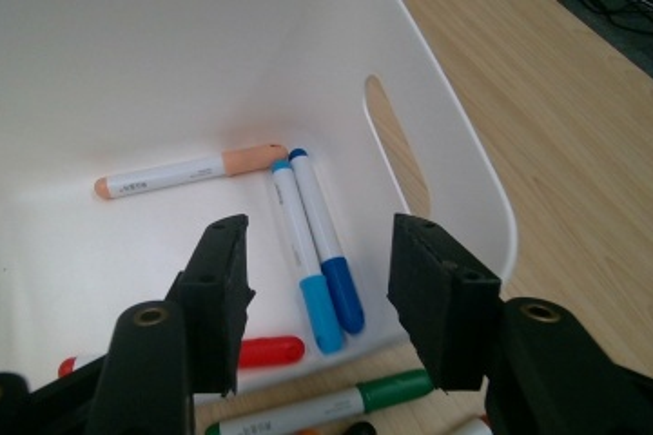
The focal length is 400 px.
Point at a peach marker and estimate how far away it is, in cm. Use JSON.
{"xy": [236, 162], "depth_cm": 27.8}
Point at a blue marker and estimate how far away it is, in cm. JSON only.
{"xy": [336, 269], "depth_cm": 24.6}
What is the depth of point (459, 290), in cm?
7.1
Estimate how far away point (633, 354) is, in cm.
25.4
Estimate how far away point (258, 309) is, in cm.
24.6
